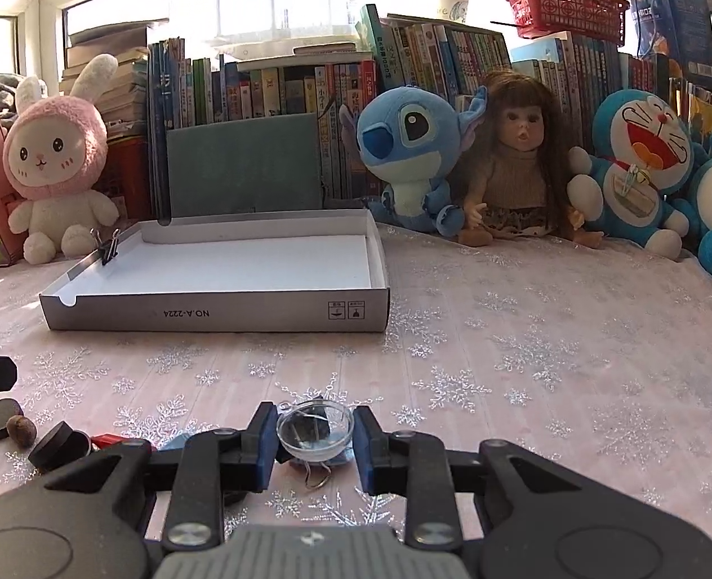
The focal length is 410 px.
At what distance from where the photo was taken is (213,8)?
73.4 cm

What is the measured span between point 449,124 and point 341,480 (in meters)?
0.42

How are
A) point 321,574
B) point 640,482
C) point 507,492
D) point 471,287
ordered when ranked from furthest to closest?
point 471,287
point 640,482
point 507,492
point 321,574

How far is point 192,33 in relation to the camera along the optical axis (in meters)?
0.75

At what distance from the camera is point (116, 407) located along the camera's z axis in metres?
0.23

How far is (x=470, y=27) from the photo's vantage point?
57.8 cm

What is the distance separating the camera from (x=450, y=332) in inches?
12.45

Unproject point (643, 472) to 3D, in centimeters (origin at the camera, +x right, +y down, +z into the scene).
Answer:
(16.8, 10.0, 18.2)

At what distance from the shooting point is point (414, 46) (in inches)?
23.17

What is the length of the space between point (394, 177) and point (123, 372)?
38.7 cm

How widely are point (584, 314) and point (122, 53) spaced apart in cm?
73.0

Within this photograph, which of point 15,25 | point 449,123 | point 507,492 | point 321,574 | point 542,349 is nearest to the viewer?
point 321,574

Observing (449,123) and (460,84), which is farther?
(460,84)

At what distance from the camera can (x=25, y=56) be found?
2.027 feet

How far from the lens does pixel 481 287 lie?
0.39m

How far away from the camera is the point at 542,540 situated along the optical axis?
0.05m

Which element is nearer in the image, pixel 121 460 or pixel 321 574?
pixel 321 574

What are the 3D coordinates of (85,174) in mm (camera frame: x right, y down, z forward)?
(-364, -164, 473)

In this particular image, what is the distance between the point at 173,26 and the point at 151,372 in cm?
60.7

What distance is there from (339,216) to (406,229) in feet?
0.31

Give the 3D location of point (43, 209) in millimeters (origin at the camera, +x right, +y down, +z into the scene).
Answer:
(-433, -121, 464)

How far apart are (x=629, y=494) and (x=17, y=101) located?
2.673ft

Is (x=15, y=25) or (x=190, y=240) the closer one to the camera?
(x=190, y=240)
